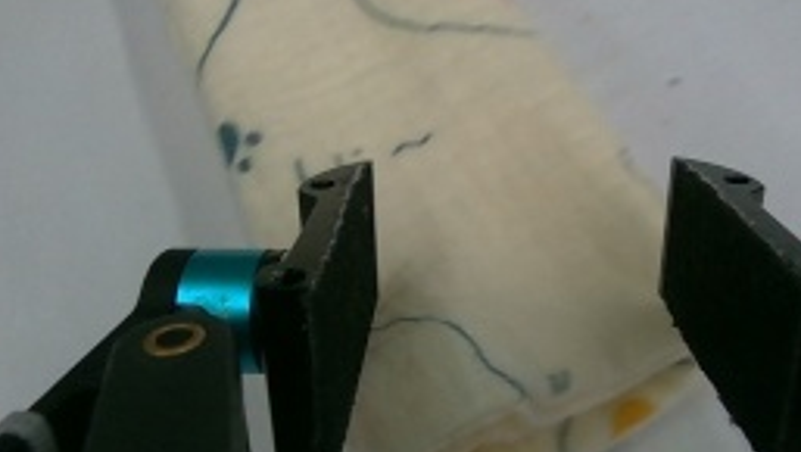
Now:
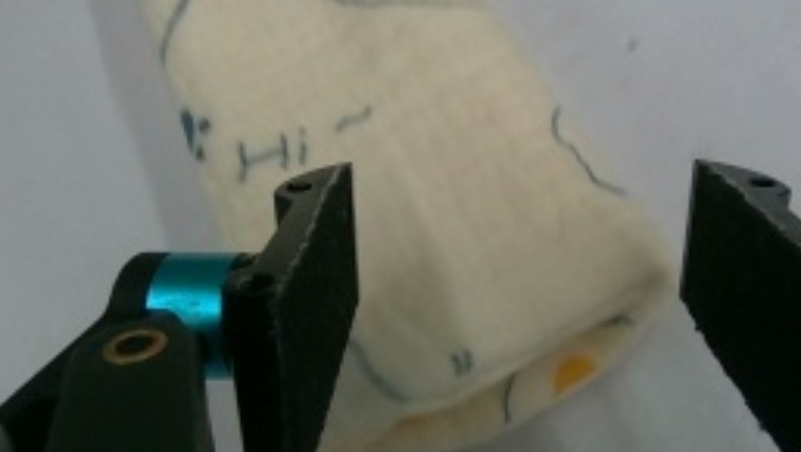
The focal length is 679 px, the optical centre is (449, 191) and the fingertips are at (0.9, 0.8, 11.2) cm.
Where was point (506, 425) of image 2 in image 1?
out of view
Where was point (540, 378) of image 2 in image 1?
[599, 419]
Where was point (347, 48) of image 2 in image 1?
[401, 72]
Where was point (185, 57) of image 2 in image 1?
[227, 73]
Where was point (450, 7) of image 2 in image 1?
[507, 37]
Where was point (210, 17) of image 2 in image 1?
[252, 34]
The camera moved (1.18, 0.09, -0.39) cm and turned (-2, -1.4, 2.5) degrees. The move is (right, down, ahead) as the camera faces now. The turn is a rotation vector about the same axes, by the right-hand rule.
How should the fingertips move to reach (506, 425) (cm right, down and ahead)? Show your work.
Same point in image 1: out of view, so can't triangulate
Estimated depth ≈ 11.9 cm
Right of the camera = (x − centre x) × depth / focal length = (506 − 449) × 11.9 / 679 = 1.0 cm
Down from the camera = (y − centre y) × depth / focal length = (425 − 191) × 11.9 / 679 = 4.1 cm
From the fingertips = (right, down, depth) − fingertips = (1.0, 4.1, 11.9) − (0.9, 0.8, 11.2) = (0.1, 3.3, 0.7) cm
Would the fingertips close on that exact spot? no
